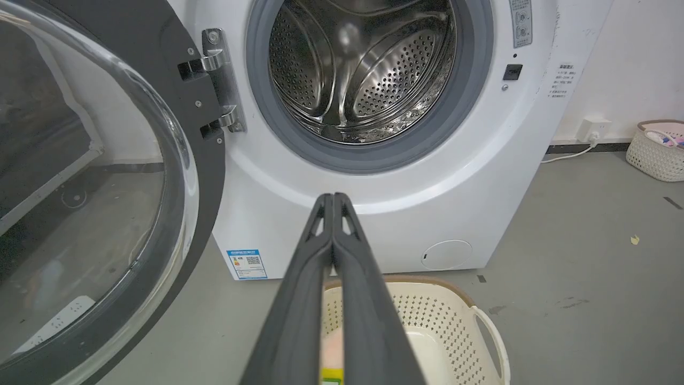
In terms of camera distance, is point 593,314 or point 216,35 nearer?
point 216,35

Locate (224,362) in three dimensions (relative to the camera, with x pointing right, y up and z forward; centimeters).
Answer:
(-22.7, -34.8, 51.1)

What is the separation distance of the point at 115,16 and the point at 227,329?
1.896 feet

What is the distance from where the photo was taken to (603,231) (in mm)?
730

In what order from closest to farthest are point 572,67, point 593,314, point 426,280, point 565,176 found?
1. point 572,67
2. point 426,280
3. point 593,314
4. point 565,176

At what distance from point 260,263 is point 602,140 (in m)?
1.38

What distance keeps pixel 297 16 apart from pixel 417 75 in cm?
32.8

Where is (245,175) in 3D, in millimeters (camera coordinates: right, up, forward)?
(-155, 20, 433)

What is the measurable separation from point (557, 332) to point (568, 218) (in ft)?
1.34

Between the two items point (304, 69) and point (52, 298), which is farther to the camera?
point (304, 69)

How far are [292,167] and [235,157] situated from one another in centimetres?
9.2

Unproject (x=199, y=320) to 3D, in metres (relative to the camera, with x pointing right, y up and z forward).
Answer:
(-0.316, -0.299, 0.582)

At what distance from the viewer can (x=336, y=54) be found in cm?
67.2

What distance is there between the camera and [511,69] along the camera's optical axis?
14.08 inches

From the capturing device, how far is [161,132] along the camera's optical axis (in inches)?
8.27

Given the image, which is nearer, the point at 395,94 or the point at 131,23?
the point at 131,23

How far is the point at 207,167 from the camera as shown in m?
0.34

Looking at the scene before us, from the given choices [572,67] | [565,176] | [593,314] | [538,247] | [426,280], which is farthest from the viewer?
[565,176]

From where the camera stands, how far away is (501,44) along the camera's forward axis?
0.34 m

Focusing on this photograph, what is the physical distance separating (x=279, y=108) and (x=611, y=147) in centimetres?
140.1

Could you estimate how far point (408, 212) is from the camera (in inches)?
19.52

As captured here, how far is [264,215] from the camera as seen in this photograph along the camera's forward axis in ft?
1.60

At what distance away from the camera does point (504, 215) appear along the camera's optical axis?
511mm
